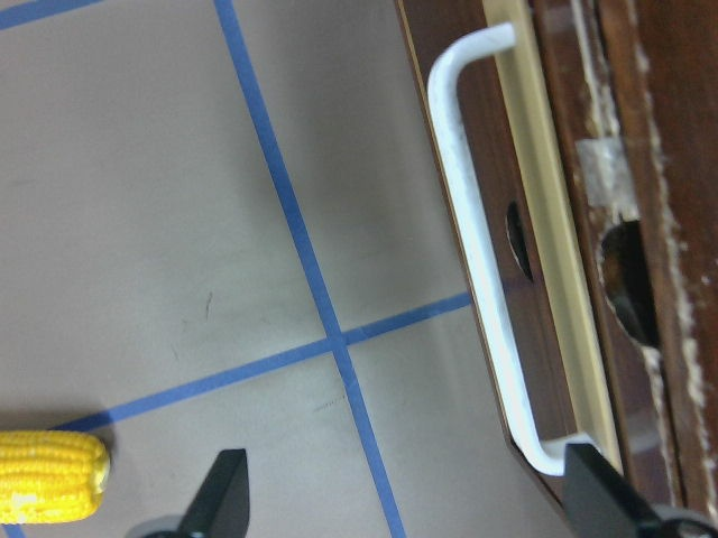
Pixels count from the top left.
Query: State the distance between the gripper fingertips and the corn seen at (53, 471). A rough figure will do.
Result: 24 cm from the fingertips.
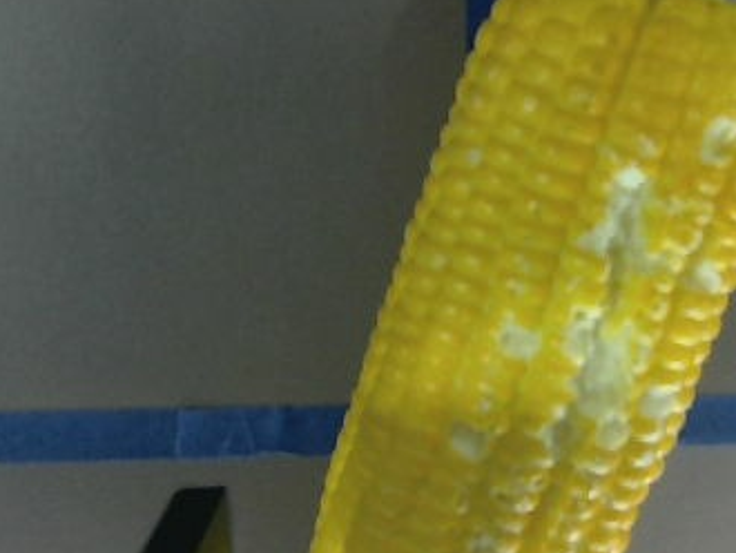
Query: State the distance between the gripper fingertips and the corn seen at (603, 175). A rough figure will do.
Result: 5 cm from the fingertips.
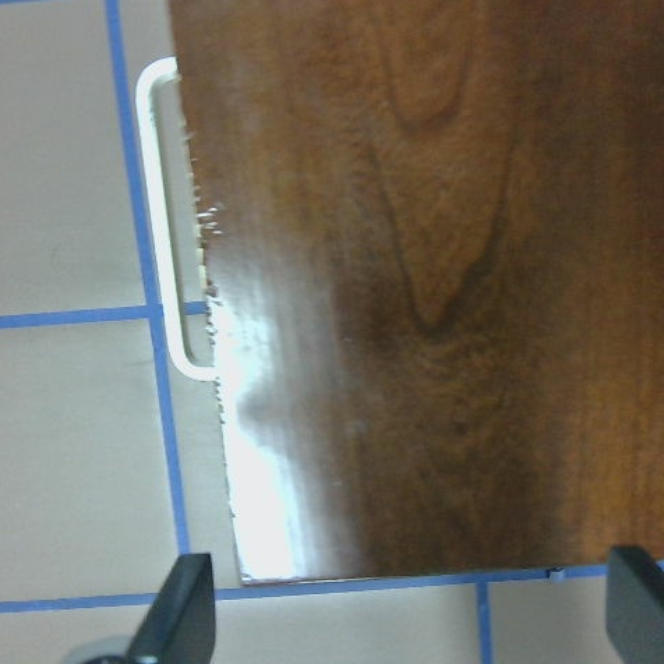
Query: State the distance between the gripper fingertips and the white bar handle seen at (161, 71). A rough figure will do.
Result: 29 cm from the fingertips.
